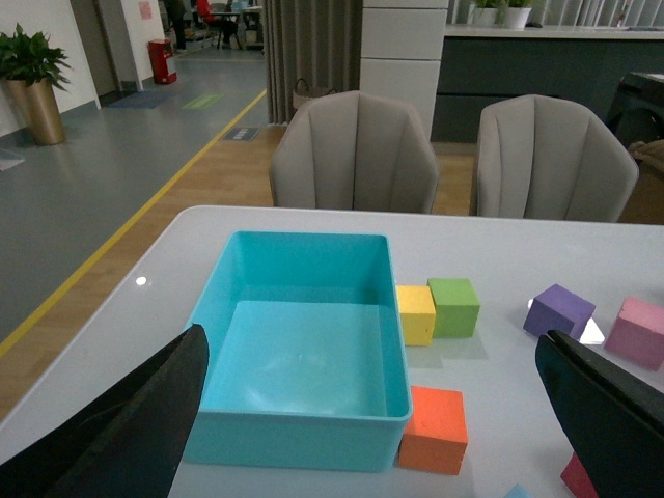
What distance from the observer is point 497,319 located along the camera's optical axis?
2.057ft

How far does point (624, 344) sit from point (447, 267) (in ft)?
0.96

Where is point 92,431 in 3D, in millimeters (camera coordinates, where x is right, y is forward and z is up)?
(-38, 66, -28)

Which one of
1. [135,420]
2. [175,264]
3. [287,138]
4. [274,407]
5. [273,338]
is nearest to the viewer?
[135,420]

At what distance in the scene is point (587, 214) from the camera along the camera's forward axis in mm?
1008

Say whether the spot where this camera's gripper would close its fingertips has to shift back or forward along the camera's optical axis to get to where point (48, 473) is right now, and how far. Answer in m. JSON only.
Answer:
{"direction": "back", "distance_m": 0.044}

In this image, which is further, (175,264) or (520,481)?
(175,264)

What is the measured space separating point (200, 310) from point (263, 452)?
178mm

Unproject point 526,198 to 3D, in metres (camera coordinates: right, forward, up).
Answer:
(0.481, 1.015, 0.138)

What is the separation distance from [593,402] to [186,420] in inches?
3.31

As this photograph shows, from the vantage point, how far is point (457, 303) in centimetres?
55.8

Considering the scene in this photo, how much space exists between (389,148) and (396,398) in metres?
0.70

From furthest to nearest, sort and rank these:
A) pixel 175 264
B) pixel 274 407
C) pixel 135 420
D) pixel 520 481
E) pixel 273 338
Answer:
pixel 175 264 → pixel 273 338 → pixel 274 407 → pixel 520 481 → pixel 135 420

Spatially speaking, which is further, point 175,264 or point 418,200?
point 418,200

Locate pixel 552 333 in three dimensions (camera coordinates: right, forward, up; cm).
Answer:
(5.2, 9.7, -1.9)

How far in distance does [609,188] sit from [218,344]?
0.96m

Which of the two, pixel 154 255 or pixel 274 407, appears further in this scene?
pixel 154 255

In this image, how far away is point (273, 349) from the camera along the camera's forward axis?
57.3 cm

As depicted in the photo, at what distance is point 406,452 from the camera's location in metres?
0.42

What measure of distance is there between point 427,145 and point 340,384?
2.156 ft

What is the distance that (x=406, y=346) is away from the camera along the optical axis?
0.58 m

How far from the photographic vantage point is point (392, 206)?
103.2cm

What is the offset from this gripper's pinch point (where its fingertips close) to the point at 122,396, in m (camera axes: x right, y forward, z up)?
(-0.046, -0.028, -0.004)

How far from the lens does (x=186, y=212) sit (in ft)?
3.14

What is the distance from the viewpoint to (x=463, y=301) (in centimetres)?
56.0

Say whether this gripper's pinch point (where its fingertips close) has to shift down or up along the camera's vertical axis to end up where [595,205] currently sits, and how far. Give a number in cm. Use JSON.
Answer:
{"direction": "up", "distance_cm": 14.0}

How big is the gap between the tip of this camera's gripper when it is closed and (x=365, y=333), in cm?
50.7
